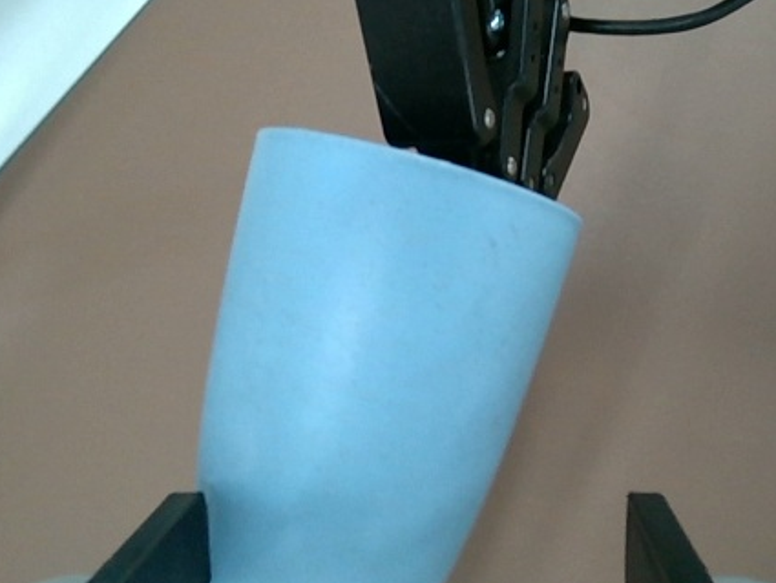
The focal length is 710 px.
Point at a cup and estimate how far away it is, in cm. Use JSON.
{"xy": [393, 278], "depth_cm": 14.4}
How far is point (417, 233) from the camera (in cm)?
14.3
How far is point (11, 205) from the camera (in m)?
0.586
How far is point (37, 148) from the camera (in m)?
0.603
